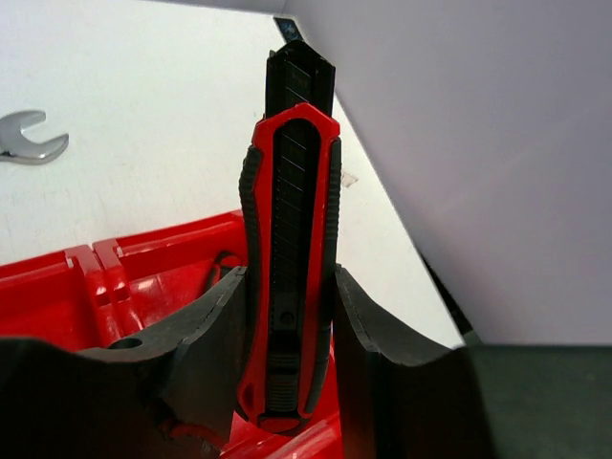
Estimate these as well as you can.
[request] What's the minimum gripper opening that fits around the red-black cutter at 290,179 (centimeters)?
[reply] Maybe 3.0 centimeters.
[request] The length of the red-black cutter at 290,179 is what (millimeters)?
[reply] I'd put the red-black cutter at 290,179 at 134 millimeters.
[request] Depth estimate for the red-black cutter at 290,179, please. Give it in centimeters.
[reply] The depth is 12.0 centimeters.
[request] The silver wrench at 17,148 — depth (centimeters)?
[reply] Around 28.9 centimeters.
